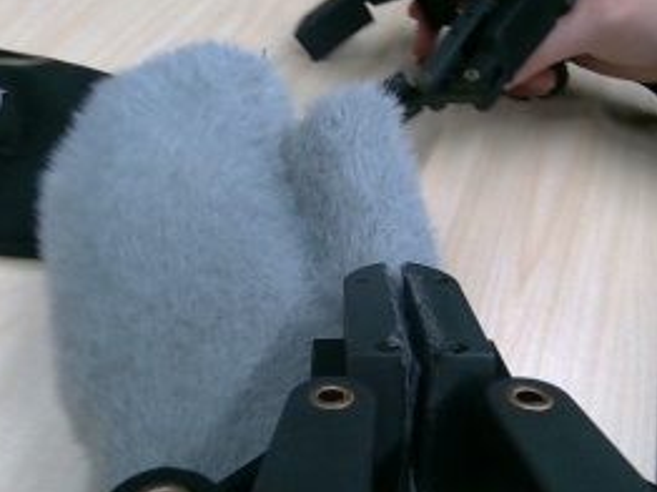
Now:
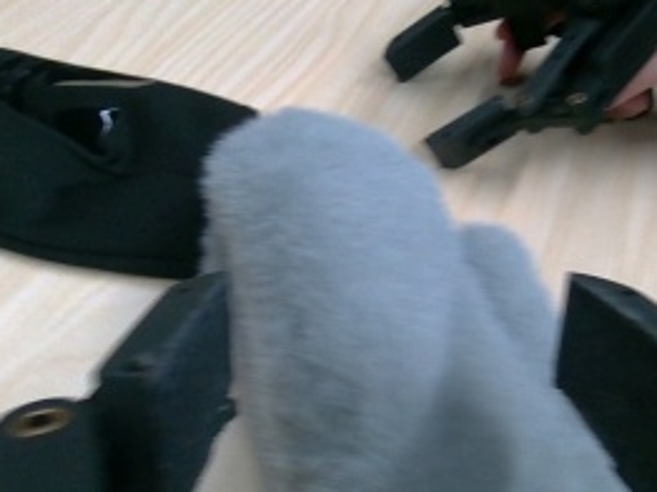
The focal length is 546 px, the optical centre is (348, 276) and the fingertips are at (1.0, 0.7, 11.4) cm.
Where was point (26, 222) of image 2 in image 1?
out of view
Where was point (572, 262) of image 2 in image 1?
[477, 238]
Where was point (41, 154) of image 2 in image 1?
out of view
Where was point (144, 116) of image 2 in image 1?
[34, 96]
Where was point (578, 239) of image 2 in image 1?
[484, 216]
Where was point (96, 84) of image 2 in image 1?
out of view
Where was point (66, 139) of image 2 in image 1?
out of view
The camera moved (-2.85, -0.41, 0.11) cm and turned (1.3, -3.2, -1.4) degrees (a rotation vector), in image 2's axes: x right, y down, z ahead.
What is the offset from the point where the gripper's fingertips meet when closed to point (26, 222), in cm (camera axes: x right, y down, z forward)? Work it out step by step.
In image 1: out of view, so can't triangulate
Estimated depth ≈ 20.5 cm
Right of the camera = (x - centre x) * depth / focal length = (26 - 348) * 20.5 / 546 = -12.1 cm
Down from the camera = (y - centre y) * depth / focal length = (222 - 276) * 20.5 / 546 = -2.0 cm
Offset = (right, down, depth) - fingertips = (-12.1, -2.0, 20.5) - (1.0, 0.7, 11.4) = (-13.1, -2.7, 9.1) cm
Between the fingers? no
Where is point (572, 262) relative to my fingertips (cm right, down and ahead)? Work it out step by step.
In image 1: (477, 238)
Lens distortion: small
Without the rotation = (477, 238) rotated by (-1.3, 3.2, 1.4) degrees = (510, 254)
Shift in x = 510 - 572 = -62 px
Pixels from centre = 510 - 348 = 162 px
Depth = (focal length * move right - pixels from centre * move ahead) / shift = (546 * (-2.85) - 162 * 0.11) / (-62) = (-1556.1 - 17.82) / (-62) = -1573.92 / (-62) = 25.4 cm
Right of the camera = (x - centre x) * depth / focal length = (572 - 348) * 25.4 / 546 = 10.4 cm
Down from the camera = (y - centre y) * depth / focal length = (262 - 276) * 25.4 / 546 = -0.7 cm
Offset = (right, down, depth) - fingertips = (10.4, -0.7, 25.4) - (1.0, 0.7, 11.4) = (9.4, -1.4, 14.0) cm
Between the fingers? no
